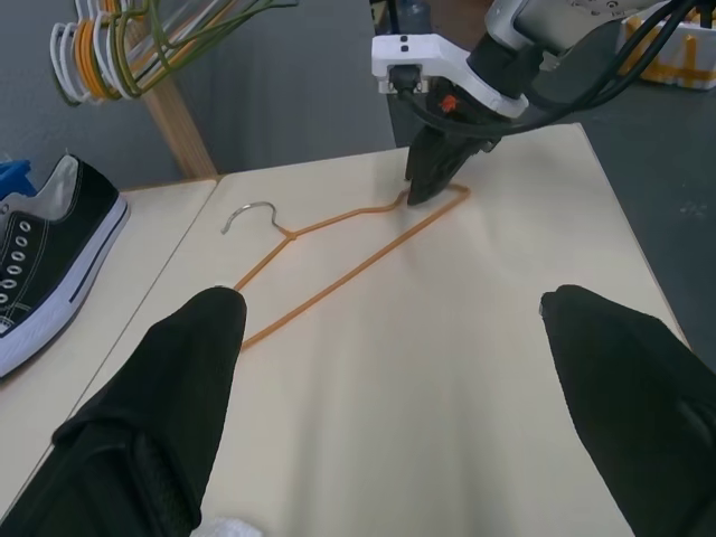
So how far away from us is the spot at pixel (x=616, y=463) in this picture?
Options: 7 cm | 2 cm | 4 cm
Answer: 7 cm
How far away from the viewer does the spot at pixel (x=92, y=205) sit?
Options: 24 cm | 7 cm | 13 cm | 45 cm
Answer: 45 cm
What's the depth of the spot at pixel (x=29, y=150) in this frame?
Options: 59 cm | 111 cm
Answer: 59 cm
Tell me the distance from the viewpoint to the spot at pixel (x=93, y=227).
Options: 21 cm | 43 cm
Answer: 43 cm
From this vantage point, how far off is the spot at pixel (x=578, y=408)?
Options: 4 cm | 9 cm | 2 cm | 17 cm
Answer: 9 cm
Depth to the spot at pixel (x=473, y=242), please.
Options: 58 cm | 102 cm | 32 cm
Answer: 32 cm
